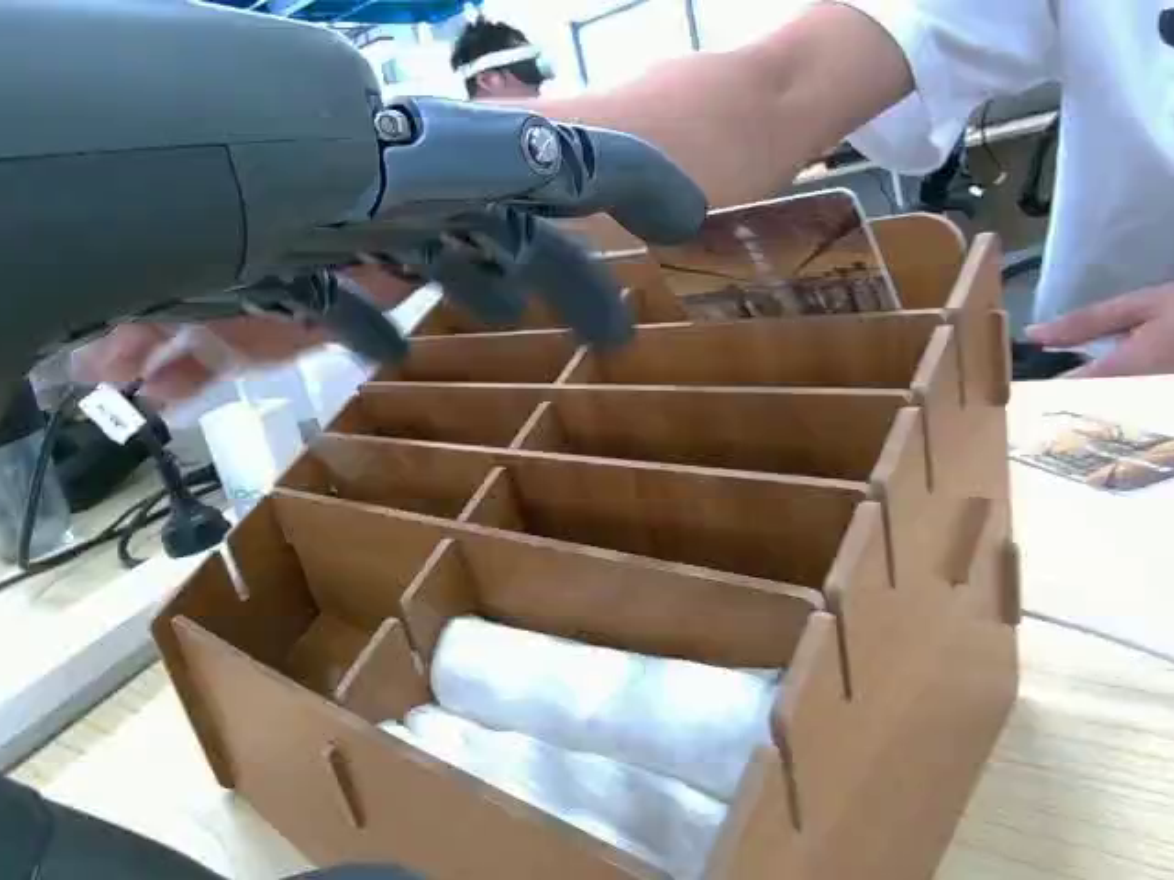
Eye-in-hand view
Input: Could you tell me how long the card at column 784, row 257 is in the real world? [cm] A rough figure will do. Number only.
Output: 5
